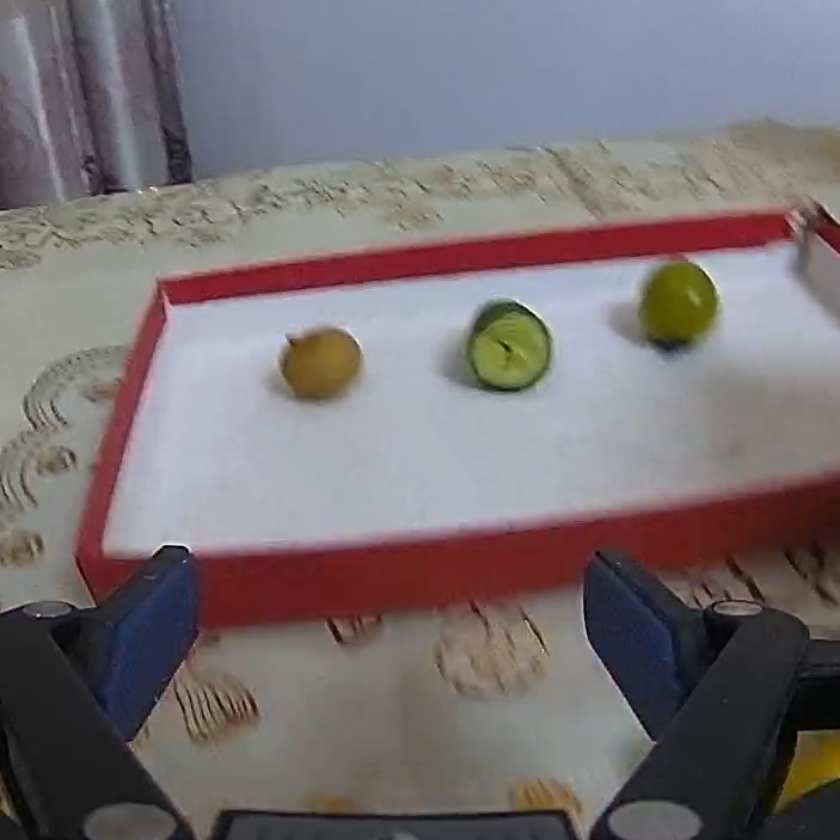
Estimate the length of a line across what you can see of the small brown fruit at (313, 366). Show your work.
True size ≈ 3.1 cm
Endpoints: (282, 376), (359, 352)
Size in the image = √((359 - 282)² + (376 - 352)²) = 81 px
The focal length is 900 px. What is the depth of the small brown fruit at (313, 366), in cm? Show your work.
Depth = focal length × true size / size in the image = 900 × 3.1 / 81 = 34.4 cm
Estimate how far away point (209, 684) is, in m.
0.235
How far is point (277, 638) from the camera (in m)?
0.248
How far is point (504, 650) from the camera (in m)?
0.240
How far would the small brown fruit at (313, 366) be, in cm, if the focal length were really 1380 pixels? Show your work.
Depth = focal length × true size / size in the image = 1380 × 3.1 / 81 = 52.8 cm
